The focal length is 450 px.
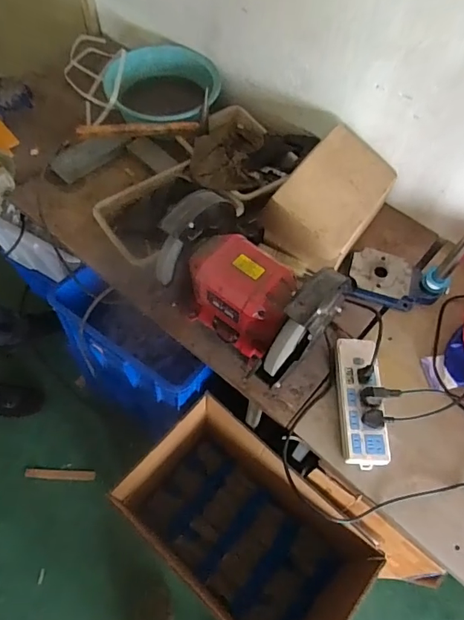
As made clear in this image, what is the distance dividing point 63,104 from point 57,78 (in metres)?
0.11

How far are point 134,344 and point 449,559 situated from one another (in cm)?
84.9

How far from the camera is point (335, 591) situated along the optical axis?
48.09 inches

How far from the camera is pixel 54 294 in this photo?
1148mm

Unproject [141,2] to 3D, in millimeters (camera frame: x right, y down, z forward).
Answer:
(-271, -922, 1361)

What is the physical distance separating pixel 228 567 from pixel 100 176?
113.3cm

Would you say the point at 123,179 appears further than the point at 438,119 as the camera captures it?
Yes

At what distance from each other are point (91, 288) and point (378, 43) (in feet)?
2.77

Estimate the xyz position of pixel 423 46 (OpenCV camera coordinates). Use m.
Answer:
(0.355, -0.487, 0.838)

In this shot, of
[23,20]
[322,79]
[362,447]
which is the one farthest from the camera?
[23,20]

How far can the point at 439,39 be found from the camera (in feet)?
2.67

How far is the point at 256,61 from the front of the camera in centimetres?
116.3

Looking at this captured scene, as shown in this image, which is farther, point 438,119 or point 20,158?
point 20,158

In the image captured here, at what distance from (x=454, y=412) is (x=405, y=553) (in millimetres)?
363

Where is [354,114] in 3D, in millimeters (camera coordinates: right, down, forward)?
(287, -459, 1063)

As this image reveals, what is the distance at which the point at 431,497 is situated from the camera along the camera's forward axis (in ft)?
2.64

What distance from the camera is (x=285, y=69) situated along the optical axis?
112.6cm

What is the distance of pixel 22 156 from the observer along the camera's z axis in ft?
4.05

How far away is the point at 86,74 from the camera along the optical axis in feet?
4.74

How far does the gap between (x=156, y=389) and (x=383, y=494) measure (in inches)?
22.06

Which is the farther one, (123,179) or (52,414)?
(52,414)

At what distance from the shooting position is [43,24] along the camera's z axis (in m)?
2.13

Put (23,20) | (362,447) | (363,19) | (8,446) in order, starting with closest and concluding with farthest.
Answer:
(362,447) < (363,19) < (8,446) < (23,20)
